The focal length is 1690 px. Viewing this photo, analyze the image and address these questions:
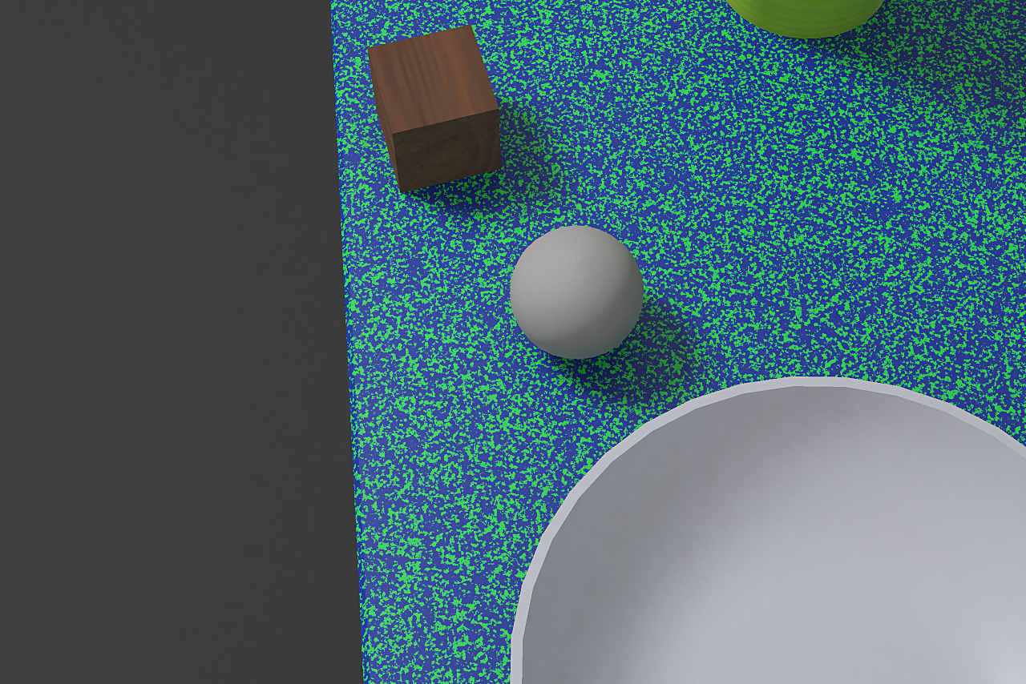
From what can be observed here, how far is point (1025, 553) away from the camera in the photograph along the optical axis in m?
0.465

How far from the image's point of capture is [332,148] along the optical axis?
135.5 centimetres

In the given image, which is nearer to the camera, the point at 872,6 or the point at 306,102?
the point at 872,6

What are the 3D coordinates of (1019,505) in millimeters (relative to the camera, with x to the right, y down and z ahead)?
(139, 45, 464)

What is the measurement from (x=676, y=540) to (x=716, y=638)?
1.16 inches

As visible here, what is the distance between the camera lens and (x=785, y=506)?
0.483 meters

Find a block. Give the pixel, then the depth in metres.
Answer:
(436,108), 0.519 metres

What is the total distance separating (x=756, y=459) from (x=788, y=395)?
0.86 inches

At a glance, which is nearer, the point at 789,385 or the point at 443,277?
the point at 789,385

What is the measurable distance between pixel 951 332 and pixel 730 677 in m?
0.132

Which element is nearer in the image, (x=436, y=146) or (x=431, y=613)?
(x=431, y=613)

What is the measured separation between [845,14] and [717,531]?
0.188m

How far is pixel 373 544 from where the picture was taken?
1.607 ft

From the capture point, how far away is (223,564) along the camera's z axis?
1.194m

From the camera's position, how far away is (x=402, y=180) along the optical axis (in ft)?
1.768

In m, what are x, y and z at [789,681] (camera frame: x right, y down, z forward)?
(0.076, 0.093, 0.465)

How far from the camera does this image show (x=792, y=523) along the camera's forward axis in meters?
0.483

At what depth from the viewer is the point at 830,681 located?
465 millimetres
